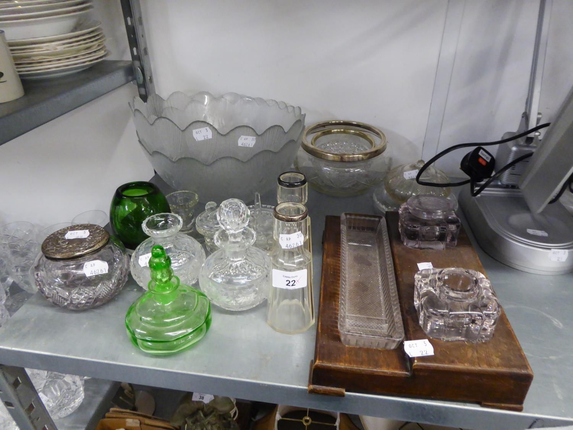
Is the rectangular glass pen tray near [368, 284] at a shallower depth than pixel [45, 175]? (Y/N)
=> Y
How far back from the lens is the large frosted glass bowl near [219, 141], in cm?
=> 63.0 centimetres
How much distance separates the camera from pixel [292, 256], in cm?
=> 56.2 centimetres
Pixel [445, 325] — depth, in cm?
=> 50.4 centimetres
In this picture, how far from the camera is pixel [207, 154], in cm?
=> 64.6 centimetres
